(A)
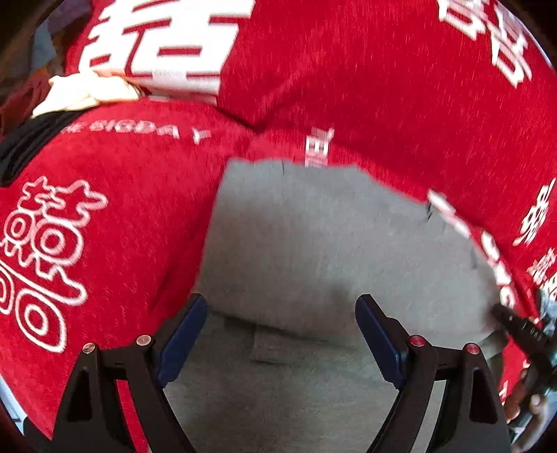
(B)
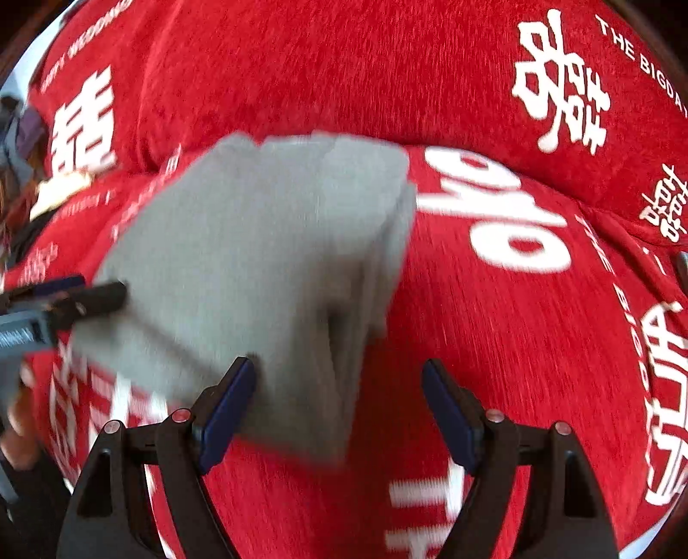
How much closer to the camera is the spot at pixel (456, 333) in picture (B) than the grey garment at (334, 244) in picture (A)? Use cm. 3.9 centimeters
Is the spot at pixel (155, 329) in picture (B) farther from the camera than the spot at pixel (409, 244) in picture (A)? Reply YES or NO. NO
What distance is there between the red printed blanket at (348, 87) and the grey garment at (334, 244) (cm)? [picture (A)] 20.3 centimeters
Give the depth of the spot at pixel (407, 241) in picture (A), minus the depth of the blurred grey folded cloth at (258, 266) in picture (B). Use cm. 7.2 centimeters
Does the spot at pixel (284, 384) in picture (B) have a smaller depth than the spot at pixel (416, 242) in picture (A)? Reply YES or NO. YES
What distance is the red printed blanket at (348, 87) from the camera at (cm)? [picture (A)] 21.5 centimeters
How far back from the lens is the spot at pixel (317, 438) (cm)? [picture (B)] 11.3 centimeters
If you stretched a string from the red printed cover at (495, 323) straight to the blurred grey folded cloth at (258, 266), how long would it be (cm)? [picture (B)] 14.9 centimeters
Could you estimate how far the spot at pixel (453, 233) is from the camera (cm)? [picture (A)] 26.1 centimeters
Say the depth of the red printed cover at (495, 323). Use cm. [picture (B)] 14.7 centimeters
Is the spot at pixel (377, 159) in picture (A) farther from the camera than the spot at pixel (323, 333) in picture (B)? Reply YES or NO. YES
